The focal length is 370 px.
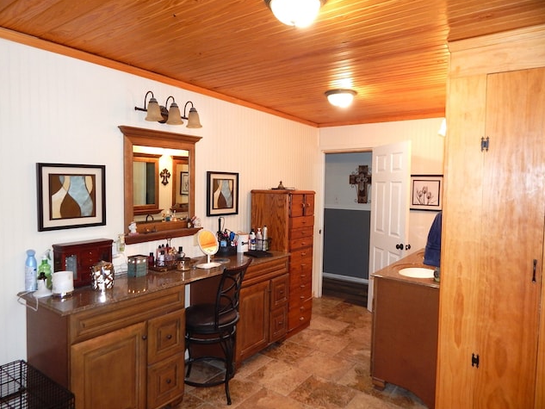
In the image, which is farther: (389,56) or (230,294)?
(230,294)

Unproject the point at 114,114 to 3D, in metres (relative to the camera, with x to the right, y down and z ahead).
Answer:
(-1.17, -0.67, 2.71)

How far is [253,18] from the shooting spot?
6.41 feet

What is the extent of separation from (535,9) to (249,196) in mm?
2853

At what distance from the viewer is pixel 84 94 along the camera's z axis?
252cm

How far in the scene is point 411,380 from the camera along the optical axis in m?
2.76

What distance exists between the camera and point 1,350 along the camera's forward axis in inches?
86.2

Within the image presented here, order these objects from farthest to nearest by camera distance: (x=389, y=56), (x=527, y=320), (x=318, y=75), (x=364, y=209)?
(x=364, y=209) > (x=318, y=75) > (x=389, y=56) > (x=527, y=320)

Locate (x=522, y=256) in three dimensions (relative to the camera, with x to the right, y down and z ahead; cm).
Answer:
(139, 29, 204)

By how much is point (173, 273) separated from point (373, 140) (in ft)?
10.3

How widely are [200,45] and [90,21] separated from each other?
0.63 metres

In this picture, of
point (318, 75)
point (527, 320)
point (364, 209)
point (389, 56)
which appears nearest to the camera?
point (527, 320)

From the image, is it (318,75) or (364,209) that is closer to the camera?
(318,75)

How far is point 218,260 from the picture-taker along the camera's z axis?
3.27 meters

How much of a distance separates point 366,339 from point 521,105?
2.71 meters

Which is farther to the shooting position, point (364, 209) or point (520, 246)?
point (364, 209)

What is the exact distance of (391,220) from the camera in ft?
13.8

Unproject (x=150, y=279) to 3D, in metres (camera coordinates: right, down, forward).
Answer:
(-0.86, 0.53, 2.59)

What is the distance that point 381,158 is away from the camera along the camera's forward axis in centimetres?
441

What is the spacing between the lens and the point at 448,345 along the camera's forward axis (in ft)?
7.47

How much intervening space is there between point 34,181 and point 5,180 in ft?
0.51

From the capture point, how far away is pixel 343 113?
439cm

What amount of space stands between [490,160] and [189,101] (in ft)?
7.93
